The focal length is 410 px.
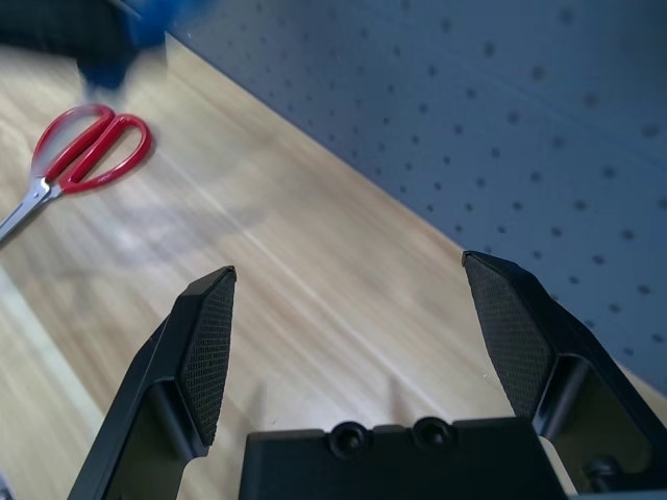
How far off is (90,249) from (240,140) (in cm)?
14.2

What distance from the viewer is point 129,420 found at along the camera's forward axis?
2.79 inches

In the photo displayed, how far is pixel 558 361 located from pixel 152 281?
0.256 m

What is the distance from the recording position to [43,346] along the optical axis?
255mm

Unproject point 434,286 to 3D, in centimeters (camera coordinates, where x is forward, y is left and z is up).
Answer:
(27.8, -7.2, -2.5)

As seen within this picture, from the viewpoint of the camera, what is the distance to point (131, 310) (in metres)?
0.266

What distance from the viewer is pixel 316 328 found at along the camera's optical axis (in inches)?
10.36

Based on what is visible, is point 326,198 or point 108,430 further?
point 326,198

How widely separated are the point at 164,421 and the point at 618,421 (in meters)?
0.083

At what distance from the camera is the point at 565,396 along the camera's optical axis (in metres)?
0.083

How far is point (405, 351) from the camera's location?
0.844 ft

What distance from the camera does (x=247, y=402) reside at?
0.240 m

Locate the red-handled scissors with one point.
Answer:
(80, 156)

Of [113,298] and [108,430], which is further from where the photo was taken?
[113,298]

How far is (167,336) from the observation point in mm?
89

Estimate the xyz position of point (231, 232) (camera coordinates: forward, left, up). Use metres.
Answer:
(0.297, 0.070, 0.013)

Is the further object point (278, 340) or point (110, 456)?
point (278, 340)

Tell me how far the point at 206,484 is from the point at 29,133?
0.314 metres
